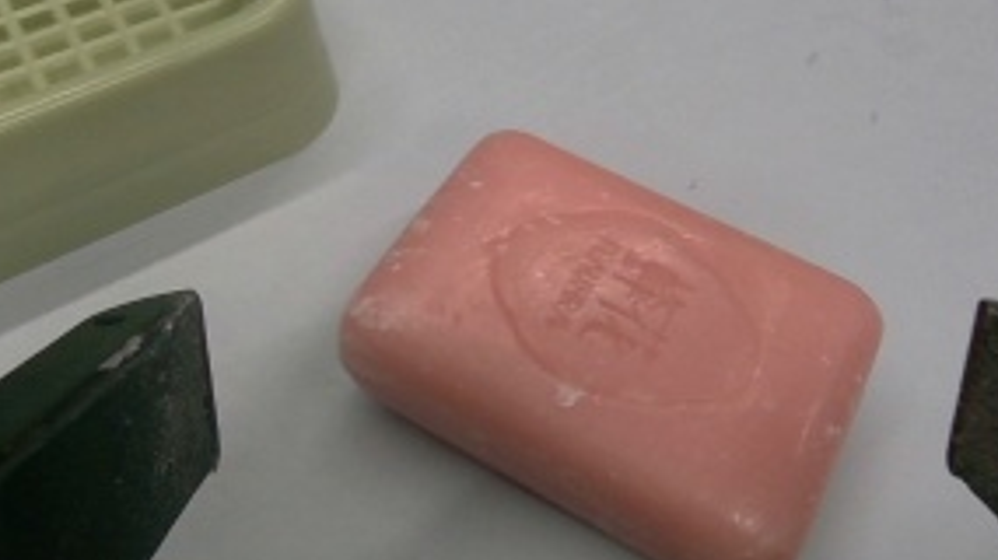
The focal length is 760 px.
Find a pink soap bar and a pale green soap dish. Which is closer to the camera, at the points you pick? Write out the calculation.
Pink soap bar: at (625, 351), depth ≈ 11.4 cm
Pale green soap dish: at (43, 47), depth ≈ 16.0 cm
Comparison: 11.4 < 16.0
Answer: pink soap bar
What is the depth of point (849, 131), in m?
0.178
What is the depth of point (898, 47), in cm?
19.3
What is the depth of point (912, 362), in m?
0.146
